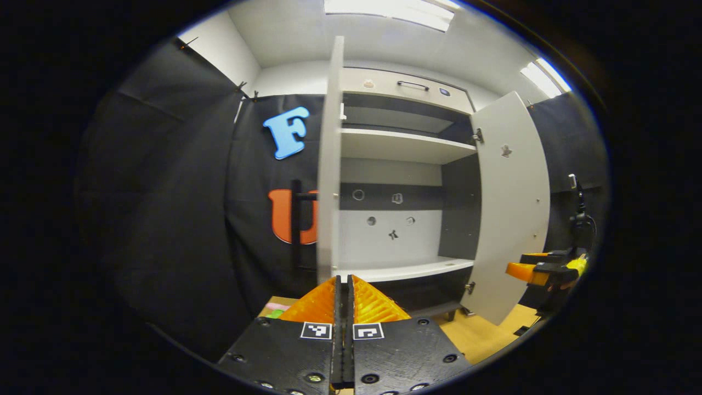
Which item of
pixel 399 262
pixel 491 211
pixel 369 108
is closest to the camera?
pixel 491 211

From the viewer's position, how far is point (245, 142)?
29.70 inches

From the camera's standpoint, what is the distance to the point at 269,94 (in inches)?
40.84

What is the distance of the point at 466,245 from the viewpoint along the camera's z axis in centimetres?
50.7

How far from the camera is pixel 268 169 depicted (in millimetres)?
799

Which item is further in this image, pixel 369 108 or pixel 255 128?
pixel 255 128

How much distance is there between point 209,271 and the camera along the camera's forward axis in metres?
0.508

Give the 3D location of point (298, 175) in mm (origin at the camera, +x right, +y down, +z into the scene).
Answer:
(-254, -141, 838)

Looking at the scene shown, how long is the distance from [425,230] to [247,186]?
86.5 cm

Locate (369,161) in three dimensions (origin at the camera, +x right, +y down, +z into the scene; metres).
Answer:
(0.079, -0.175, 0.667)

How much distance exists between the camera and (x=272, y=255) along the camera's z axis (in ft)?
2.536

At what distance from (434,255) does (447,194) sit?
0.327 meters

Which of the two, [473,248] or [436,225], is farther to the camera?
[436,225]

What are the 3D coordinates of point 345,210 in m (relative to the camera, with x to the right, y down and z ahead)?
(-0.015, 0.041, 0.661)

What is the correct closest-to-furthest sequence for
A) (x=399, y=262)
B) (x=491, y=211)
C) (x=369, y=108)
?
(x=491, y=211) → (x=369, y=108) → (x=399, y=262)

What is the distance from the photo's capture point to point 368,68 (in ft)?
1.390

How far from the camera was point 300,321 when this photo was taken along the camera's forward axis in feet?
0.221

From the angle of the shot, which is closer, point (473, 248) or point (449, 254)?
point (473, 248)

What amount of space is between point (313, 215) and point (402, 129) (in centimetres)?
60.0

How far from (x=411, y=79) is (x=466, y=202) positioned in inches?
20.72

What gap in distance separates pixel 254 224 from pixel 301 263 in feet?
1.048

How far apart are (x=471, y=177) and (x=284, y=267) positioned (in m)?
0.939

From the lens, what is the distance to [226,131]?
0.647 m
